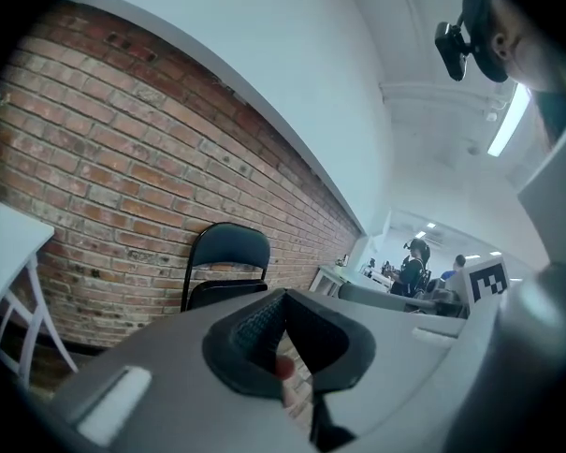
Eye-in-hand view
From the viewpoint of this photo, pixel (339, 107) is 625 millimeters away.
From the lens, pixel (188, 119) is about 354 millimeters away.
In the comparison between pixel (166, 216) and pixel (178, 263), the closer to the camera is pixel (166, 216).
